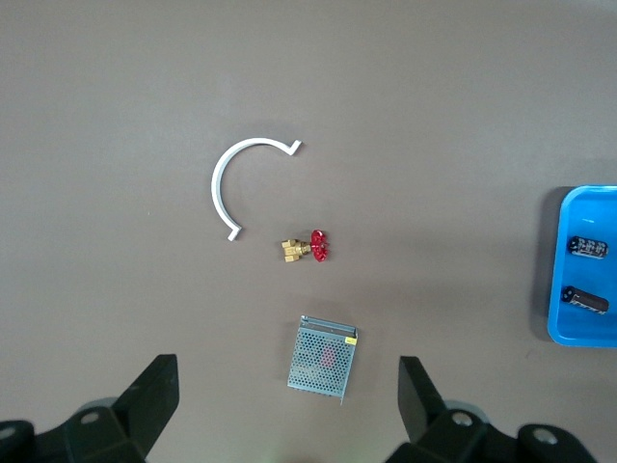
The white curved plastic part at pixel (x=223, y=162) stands 2.3 centimeters high.
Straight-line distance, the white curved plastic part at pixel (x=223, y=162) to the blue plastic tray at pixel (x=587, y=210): 60.3 centimeters.
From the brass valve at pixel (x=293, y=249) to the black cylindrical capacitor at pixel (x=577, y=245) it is 45.8 centimeters.
